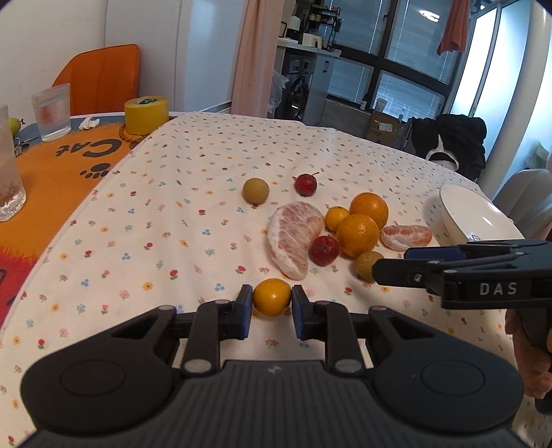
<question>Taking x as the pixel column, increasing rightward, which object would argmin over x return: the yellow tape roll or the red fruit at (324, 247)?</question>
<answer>the yellow tape roll</answer>
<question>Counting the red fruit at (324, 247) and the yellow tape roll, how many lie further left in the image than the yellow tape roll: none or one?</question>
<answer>none</answer>
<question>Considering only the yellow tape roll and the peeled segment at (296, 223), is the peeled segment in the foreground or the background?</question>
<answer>the foreground</answer>
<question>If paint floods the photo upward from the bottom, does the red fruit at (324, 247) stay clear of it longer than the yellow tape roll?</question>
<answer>no</answer>
